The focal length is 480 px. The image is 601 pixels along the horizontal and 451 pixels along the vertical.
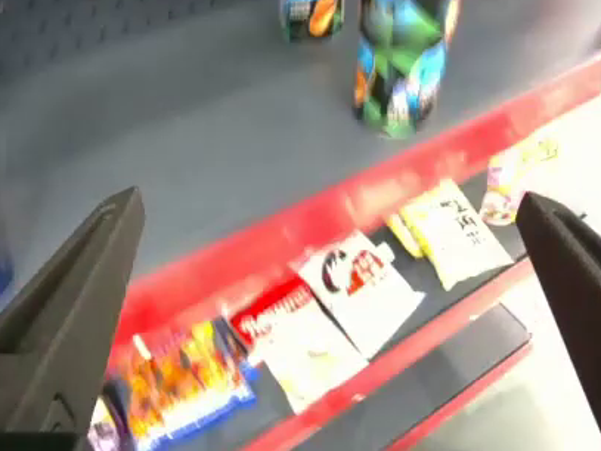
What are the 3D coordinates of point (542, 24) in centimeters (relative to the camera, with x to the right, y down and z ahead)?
(24.0, -19.9, 48.1)

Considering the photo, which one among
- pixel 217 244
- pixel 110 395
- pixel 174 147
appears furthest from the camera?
pixel 110 395

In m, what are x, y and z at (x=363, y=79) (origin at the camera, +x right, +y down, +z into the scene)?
(0.050, -0.116, 0.385)

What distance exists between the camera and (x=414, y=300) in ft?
2.47

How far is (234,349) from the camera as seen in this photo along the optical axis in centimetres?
69.4

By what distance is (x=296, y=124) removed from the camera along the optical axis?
403 mm

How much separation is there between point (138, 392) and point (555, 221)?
2.088 feet

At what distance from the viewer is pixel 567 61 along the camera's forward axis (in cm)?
43.6

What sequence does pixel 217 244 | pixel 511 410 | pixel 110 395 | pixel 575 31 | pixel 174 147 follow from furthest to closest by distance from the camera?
pixel 511 410 > pixel 110 395 > pixel 575 31 > pixel 174 147 > pixel 217 244

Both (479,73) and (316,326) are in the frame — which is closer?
(479,73)

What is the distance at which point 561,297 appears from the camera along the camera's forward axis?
105 mm

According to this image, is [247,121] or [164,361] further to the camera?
[164,361]

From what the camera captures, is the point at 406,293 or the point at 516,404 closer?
the point at 406,293

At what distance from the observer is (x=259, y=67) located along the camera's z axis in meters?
0.46

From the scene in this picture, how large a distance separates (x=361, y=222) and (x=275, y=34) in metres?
0.24

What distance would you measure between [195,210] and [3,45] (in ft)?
0.92

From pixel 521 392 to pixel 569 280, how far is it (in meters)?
1.27

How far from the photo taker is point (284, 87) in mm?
440

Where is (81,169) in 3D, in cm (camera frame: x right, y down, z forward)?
(-16.9, -4.3, 37.5)

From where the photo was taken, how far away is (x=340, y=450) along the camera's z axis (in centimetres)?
85.2

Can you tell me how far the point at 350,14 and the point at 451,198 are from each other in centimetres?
45.1

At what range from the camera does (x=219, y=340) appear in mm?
696
